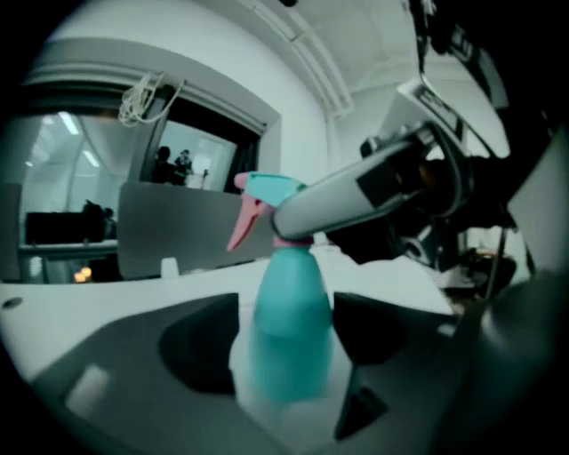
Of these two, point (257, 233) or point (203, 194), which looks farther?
point (257, 233)

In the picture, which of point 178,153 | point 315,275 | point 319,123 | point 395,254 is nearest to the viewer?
point 315,275

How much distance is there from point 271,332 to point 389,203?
112 mm

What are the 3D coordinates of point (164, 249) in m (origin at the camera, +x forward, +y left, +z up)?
(0.274, 0.311, -0.054)

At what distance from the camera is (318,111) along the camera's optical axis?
1505 millimetres

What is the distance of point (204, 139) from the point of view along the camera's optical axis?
942mm

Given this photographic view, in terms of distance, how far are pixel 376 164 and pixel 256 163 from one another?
109.1cm

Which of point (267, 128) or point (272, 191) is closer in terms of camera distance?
point (272, 191)

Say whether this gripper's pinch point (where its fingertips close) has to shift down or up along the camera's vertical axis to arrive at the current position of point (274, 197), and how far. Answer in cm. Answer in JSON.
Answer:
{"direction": "up", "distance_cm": 7.9}

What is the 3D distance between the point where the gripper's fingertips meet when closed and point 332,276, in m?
0.30

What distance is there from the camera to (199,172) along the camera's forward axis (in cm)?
97.0

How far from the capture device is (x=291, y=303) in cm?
7.4

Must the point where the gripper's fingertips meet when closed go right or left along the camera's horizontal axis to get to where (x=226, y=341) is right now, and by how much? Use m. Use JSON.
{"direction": "left", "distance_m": 0.036}

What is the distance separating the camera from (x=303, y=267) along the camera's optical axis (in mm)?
102

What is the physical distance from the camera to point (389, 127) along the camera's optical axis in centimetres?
9.7

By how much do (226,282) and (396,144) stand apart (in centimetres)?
39.1

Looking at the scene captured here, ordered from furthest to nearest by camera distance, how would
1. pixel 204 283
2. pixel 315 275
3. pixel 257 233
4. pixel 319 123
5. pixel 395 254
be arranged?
pixel 319 123 > pixel 257 233 > pixel 204 283 > pixel 395 254 > pixel 315 275

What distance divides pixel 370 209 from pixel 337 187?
0.085 feet

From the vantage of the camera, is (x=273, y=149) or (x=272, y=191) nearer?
(x=272, y=191)

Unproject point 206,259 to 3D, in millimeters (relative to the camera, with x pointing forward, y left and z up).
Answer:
(364, 238, -92)

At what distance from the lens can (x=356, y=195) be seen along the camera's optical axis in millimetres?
79

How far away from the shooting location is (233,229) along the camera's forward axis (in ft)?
1.40

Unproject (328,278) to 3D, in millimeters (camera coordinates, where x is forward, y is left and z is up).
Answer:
(355, -120, -142)

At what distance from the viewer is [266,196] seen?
114 mm

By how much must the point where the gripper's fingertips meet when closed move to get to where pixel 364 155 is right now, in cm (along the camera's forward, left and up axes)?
(2.1, -8.3, 13.7)

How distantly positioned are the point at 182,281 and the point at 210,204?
0.740 feet

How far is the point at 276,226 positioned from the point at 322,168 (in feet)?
5.47
